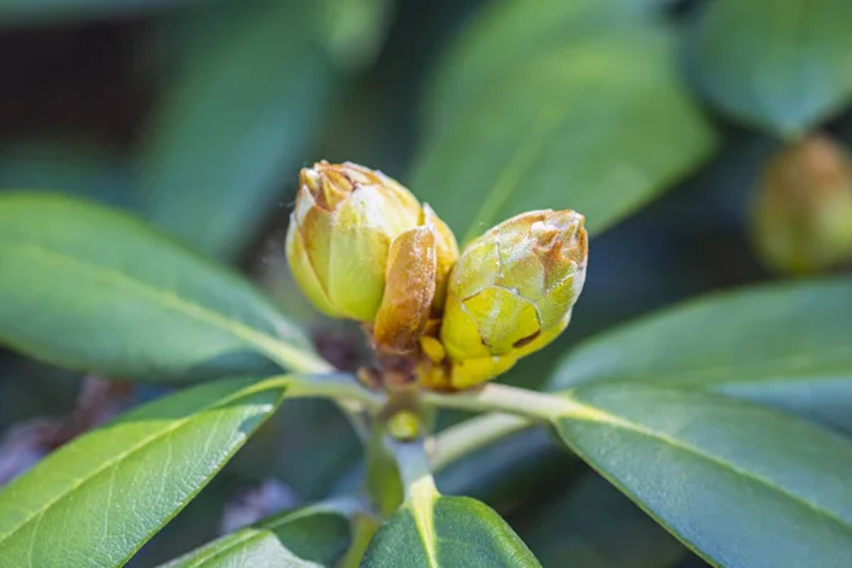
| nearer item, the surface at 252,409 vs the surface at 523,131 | The surface at 252,409. |
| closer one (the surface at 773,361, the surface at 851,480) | The surface at 851,480. |
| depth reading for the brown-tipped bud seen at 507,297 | 210 mm. |
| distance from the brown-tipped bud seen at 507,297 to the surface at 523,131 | 91 mm. |
